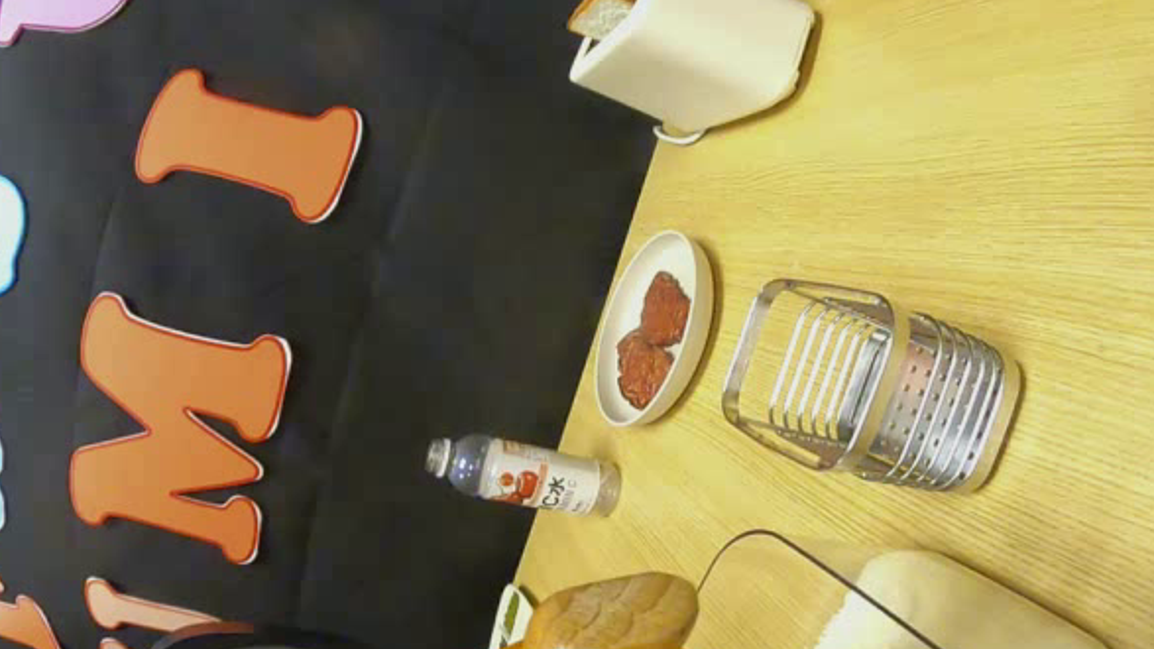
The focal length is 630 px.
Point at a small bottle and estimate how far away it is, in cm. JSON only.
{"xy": [519, 476], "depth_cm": 56.9}
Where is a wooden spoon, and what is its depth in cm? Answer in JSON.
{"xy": [608, 640], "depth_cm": 9.8}
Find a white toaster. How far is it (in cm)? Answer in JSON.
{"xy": [696, 40], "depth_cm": 41.5}
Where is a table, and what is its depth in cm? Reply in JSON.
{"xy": [1082, 150], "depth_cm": 20.9}
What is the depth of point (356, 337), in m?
0.77
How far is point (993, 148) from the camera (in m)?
0.27
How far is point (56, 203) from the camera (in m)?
0.61
